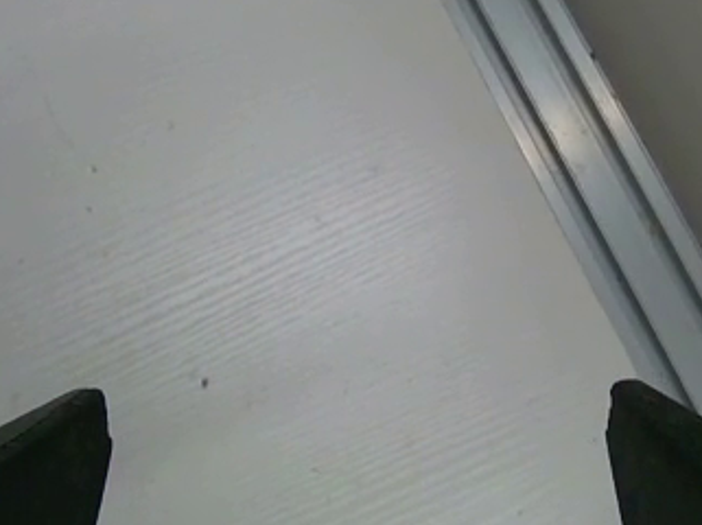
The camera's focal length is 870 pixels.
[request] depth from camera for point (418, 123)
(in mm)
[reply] 390 millimetres
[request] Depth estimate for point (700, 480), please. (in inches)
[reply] 4.0 inches
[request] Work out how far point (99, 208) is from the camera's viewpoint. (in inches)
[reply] 14.4 inches
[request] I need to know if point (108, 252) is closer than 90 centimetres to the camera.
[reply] yep
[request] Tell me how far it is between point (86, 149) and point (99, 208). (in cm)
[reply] 2.7 centimetres
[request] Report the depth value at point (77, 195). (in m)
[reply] 0.366 metres
